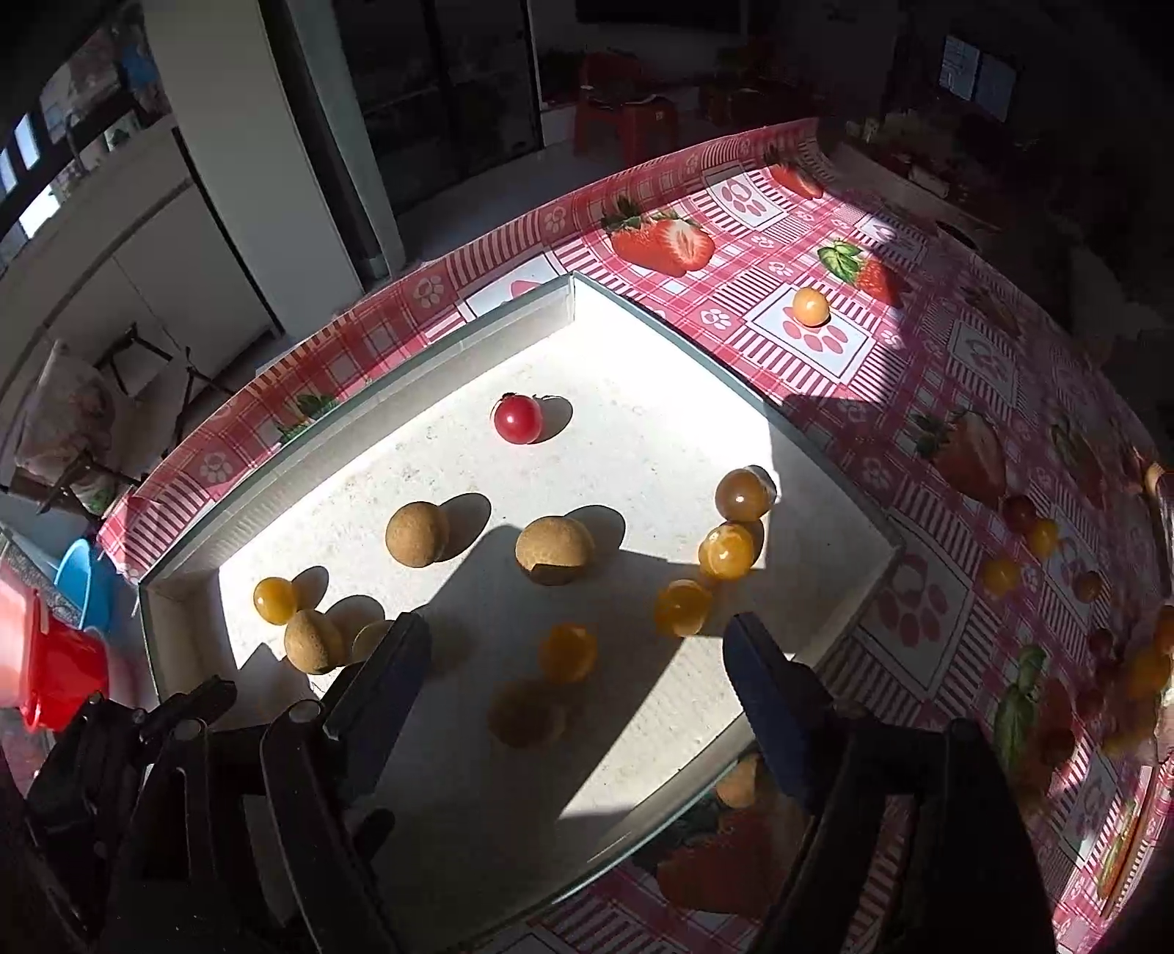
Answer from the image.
(1) What's the grasp width for the dark red tomato seen at (515,415)?
Solution: 2 centimeters
(2) Which is farther away in this picture, the white tray seen at (495,833) or the dark red tomato seen at (515,415)?
A. the dark red tomato
B. the white tray
Solution: A. the dark red tomato
(3) Next, the distance between the dark red tomato seen at (515,415) and the white tray seen at (495,833).
A. 34 centimeters
B. 66 centimeters
C. 9 centimeters
D. 17 centimeters
Solution: D. 17 centimeters
